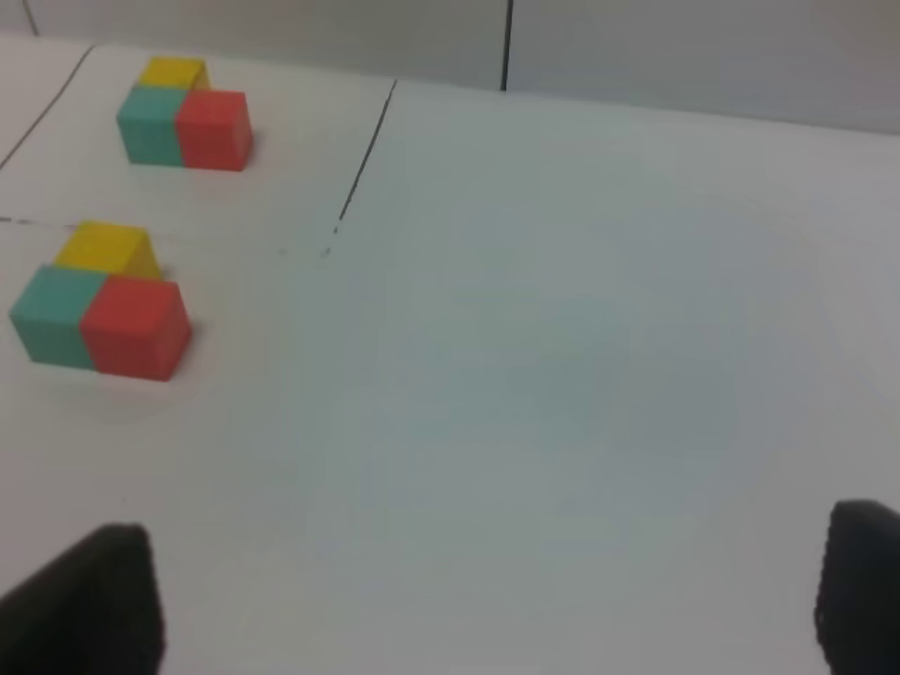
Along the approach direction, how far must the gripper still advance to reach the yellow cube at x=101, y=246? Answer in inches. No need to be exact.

14 in

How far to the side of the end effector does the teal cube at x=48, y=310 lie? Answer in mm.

207 mm left

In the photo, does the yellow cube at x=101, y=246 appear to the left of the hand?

yes

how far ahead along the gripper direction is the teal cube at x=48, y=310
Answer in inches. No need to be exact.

12 in

